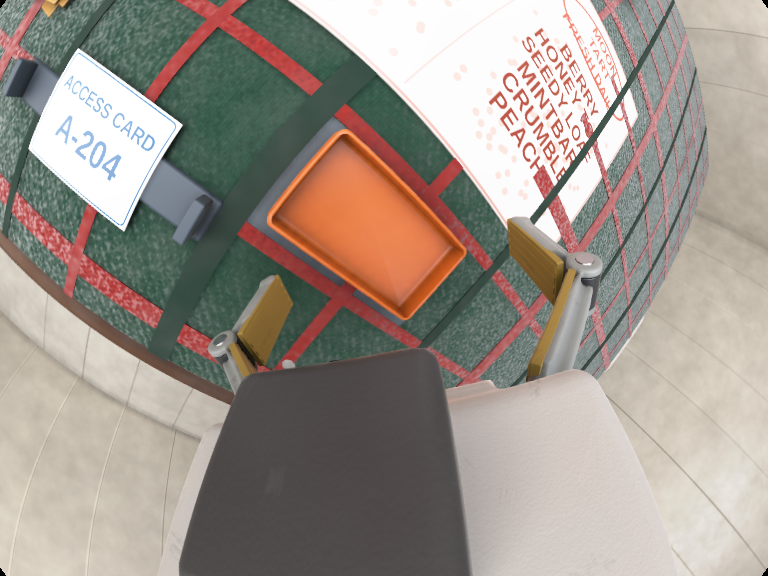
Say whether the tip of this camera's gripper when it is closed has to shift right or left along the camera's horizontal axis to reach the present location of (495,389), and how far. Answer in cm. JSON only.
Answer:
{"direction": "right", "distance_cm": 1.8}

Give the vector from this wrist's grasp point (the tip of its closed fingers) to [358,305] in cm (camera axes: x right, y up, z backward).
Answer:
(-2.7, -3.1, -7.5)

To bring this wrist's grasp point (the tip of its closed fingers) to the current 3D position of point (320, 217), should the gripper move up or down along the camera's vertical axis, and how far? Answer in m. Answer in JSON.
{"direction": "up", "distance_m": 0.035}

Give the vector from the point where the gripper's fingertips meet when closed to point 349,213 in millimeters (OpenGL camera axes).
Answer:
(-31, 39, -32)

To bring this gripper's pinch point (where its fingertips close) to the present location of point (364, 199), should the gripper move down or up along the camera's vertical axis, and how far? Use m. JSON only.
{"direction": "up", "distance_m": 0.049}

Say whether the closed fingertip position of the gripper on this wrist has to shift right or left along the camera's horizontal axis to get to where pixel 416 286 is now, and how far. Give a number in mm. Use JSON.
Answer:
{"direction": "right", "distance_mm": 23}

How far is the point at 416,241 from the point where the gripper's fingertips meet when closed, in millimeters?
67

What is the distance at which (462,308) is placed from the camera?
0.29 m

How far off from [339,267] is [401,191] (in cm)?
7.4

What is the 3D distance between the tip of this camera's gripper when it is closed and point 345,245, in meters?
0.06

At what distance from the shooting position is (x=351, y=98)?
0.17 meters

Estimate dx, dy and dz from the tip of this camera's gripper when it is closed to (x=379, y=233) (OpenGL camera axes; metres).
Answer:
(-0.009, 0.027, -0.046)

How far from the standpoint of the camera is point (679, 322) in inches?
41.09

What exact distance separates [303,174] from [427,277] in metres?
0.14

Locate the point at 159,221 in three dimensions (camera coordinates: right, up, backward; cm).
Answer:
(-16.6, 4.9, -16.2)

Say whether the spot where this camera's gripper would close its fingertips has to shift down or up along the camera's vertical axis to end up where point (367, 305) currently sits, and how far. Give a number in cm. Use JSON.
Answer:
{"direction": "down", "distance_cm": 3.1}

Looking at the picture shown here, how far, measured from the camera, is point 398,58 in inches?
6.44

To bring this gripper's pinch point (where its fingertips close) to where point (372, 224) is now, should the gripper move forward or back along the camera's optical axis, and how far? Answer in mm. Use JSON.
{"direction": "forward", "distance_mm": 41}

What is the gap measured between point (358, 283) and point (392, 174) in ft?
0.28

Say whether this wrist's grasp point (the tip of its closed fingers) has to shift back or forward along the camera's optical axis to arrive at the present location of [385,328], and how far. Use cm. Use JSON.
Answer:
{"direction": "forward", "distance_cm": 9.6}
